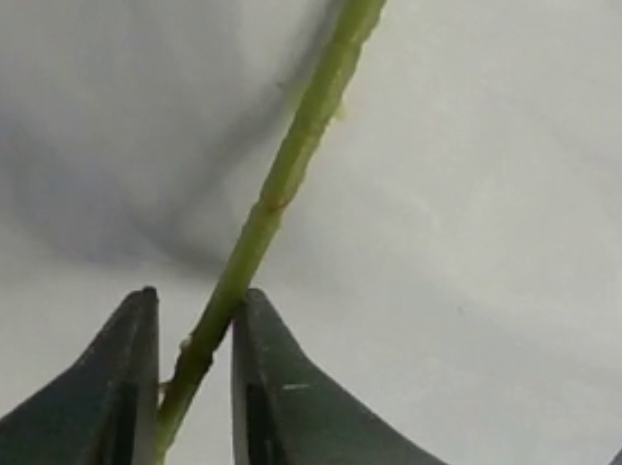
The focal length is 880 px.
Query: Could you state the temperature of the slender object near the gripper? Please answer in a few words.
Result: The photo cannot show that.
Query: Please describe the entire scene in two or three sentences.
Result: A slender green stem-like object runs diagonally from the top of the view towards the lower left, passing between the two dark tips of a gripper. Behind it is a plain, pale white-grey surface with soft shadows, mostly on the left side.
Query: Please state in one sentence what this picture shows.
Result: The picture shows a thin green stem-like object positioned between the dark jaws of a gripper against a pale background.
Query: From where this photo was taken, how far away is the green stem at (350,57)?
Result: 120 mm
